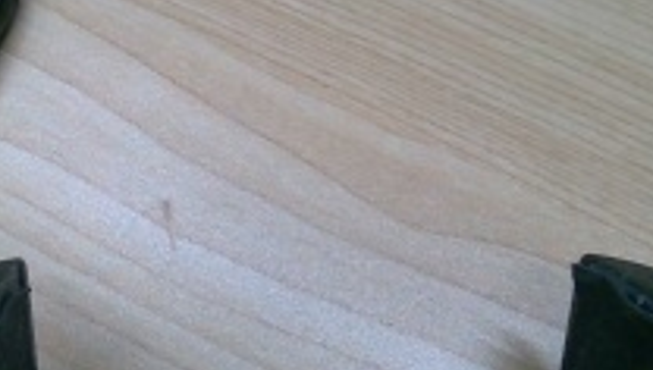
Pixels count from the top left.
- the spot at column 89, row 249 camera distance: 0.110 m
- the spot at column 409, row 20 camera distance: 0.148 m
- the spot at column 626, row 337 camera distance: 0.080 m
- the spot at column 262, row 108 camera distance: 0.131 m
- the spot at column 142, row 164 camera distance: 0.120 m
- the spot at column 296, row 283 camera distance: 0.111 m
